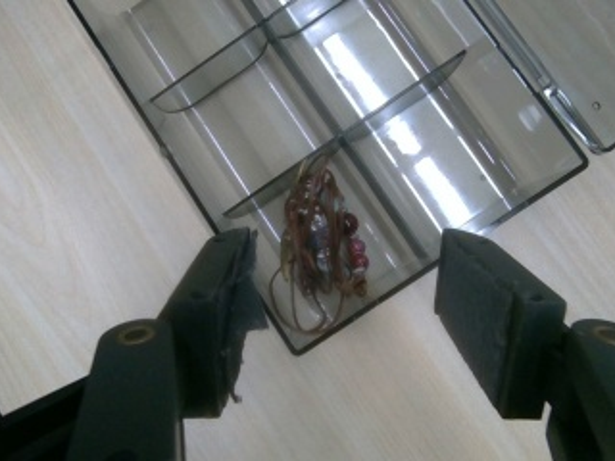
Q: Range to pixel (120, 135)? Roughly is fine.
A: Estimated at 21 cm.
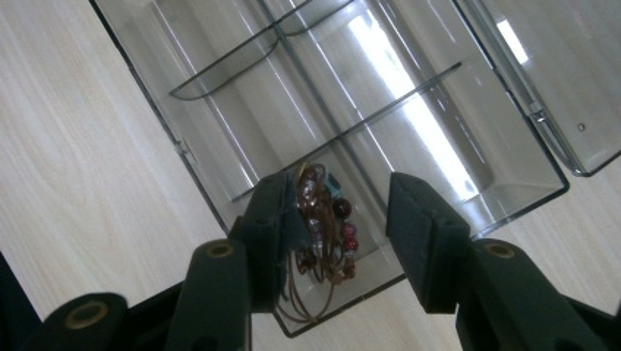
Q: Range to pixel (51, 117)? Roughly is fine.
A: Estimated at 19 cm.
